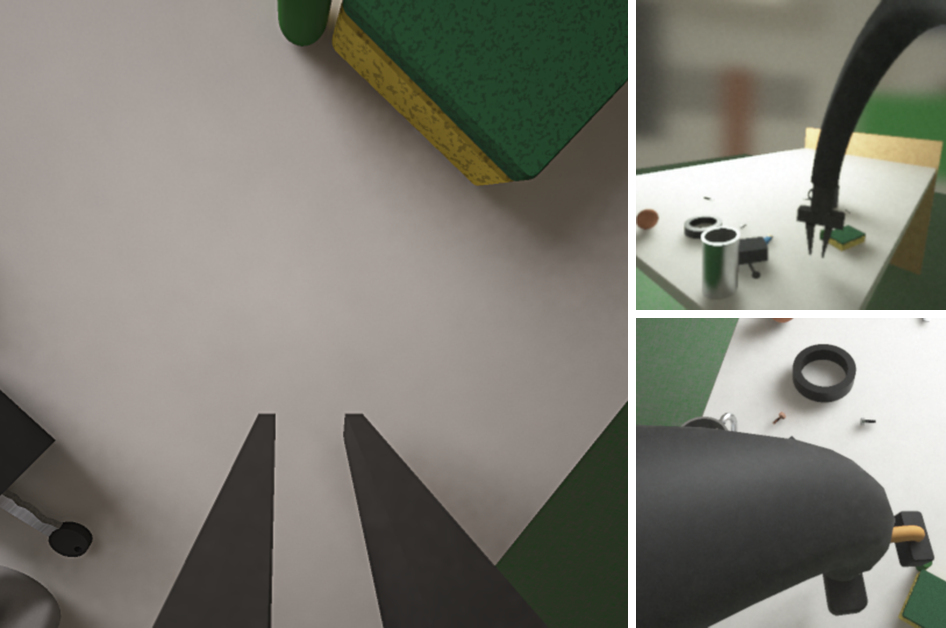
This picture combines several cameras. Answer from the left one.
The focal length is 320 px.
Q1. In three-dimensional space, how far apart are the key located at <56, 531> and the spot at pixel <219, 438>?
(A) 50 mm
(B) 177 mm
(C) 334 mm
(D) 94 mm
A1. (D)

Q2. What's the depth of the spot at pixel <108, 209> in this frame?
(A) 58 mm
(B) 102 mm
(C) 180 mm
A2. (B)

Q3. The key located at <56, 531> is how far from the camera?
(A) 84 mm
(B) 231 mm
(C) 140 mm
(D) 382 mm
A3. (C)

